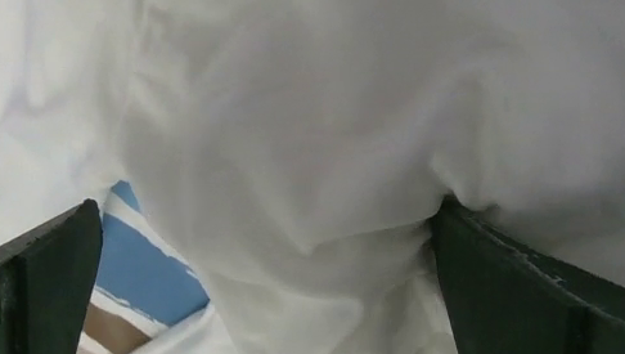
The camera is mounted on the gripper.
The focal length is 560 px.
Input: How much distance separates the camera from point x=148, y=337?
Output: roughly 23.8 cm
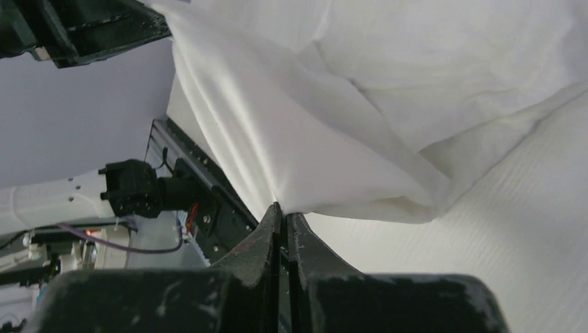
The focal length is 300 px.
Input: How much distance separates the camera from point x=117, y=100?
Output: roughly 70.9 cm
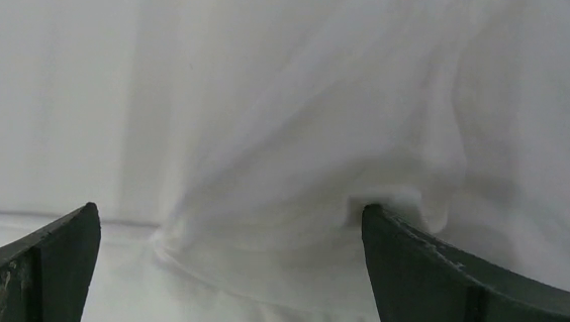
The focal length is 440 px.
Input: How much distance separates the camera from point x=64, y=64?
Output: roughly 20.7 cm
